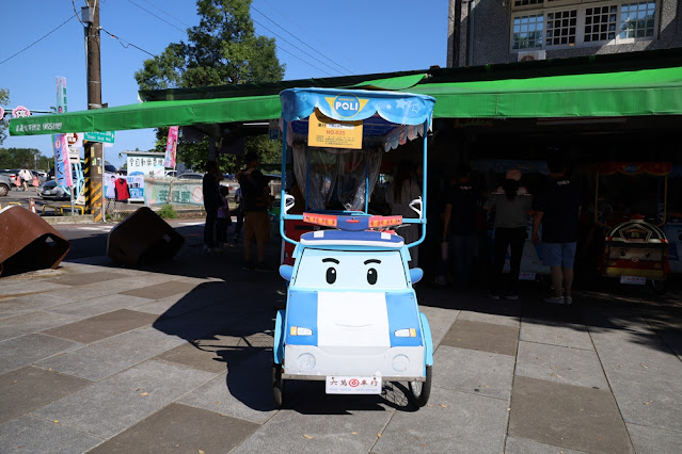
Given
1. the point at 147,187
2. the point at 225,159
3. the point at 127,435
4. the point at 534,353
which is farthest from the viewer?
the point at 225,159

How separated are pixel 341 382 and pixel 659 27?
46.3ft

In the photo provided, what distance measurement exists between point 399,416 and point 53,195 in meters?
30.5

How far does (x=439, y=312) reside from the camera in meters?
6.78

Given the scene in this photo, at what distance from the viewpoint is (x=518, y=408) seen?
389cm

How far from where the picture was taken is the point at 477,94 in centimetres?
656

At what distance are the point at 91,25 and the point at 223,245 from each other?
9029 mm

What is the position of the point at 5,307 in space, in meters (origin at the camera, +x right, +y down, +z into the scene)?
(-4.35, 1.05, 6.32)

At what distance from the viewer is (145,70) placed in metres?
34.7

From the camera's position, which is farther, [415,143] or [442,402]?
[415,143]

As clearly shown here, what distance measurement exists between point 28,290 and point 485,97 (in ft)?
23.7

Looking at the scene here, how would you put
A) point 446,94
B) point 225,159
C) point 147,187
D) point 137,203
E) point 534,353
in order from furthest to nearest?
1. point 225,159
2. point 137,203
3. point 147,187
4. point 446,94
5. point 534,353

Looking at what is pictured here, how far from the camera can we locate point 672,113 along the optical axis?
227 inches

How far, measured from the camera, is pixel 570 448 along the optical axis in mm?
3291

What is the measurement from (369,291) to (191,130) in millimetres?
9689

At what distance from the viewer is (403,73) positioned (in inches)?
392

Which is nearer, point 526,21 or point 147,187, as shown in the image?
point 526,21

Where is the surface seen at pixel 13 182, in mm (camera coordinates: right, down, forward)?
(-29990, -4054, 44531)

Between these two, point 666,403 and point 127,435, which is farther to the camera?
point 666,403

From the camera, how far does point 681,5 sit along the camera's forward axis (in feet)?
40.9

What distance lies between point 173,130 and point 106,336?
17509 mm

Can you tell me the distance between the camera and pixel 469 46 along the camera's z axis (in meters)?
14.7

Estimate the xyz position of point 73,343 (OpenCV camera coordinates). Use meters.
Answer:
(-2.76, 1.20, 5.02)
